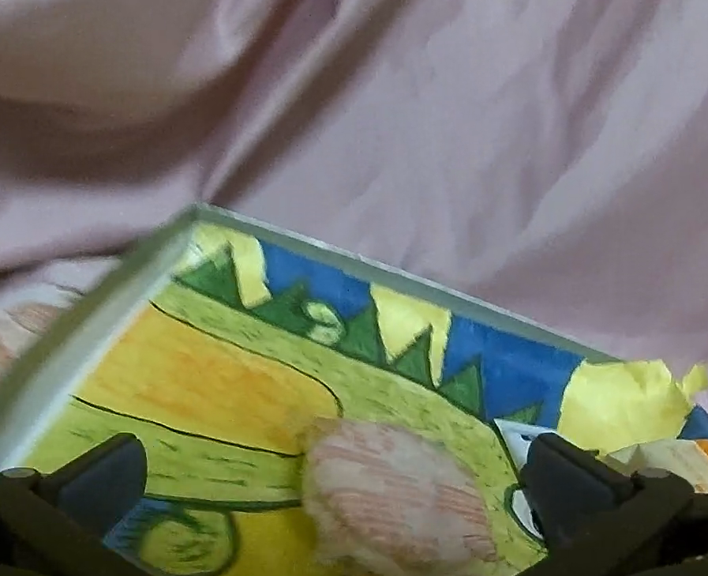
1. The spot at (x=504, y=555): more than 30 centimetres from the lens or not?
No.
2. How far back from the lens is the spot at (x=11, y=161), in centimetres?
28.6 centimetres.
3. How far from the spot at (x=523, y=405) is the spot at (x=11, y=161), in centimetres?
33.1 centimetres.
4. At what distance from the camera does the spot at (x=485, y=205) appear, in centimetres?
45.9 centimetres.
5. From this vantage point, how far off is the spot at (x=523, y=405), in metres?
0.340 metres.
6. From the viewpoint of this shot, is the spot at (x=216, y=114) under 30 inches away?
Yes.
